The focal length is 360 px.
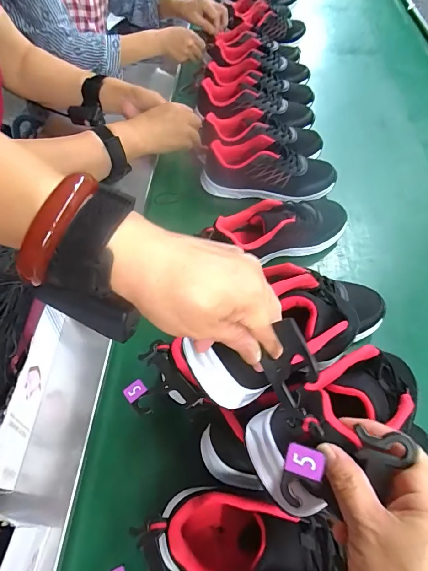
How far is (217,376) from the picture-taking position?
306 mm

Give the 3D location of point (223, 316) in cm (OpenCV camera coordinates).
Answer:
(0.6, 1.8, 21.1)

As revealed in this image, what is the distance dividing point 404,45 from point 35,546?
4.991 feet

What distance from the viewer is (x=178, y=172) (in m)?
0.694

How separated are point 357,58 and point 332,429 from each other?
48.46 inches

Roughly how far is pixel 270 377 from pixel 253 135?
1.850 ft

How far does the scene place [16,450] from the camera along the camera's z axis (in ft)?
1.216

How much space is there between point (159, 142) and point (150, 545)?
0.517 metres

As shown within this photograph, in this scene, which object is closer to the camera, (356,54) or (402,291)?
(402,291)

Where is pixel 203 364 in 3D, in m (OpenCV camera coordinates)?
(-0.009, 0.067, 0.305)

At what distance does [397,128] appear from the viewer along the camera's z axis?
88.5 centimetres

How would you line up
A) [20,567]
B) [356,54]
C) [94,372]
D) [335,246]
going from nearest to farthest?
[20,567] < [94,372] < [335,246] < [356,54]

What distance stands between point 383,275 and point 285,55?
67.5 cm

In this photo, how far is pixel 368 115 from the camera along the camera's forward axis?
913 mm

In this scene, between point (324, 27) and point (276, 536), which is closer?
point (276, 536)

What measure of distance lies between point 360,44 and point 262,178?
0.852m

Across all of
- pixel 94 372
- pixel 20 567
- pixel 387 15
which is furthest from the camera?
pixel 387 15

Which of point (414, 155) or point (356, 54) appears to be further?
point (356, 54)

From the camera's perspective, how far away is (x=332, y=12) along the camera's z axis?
129.2 centimetres

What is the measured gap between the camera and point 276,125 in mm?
720

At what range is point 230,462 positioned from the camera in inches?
15.12

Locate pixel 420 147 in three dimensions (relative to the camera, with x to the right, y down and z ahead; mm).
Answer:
(486, -326, 845)

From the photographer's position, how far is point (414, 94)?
98.5 cm
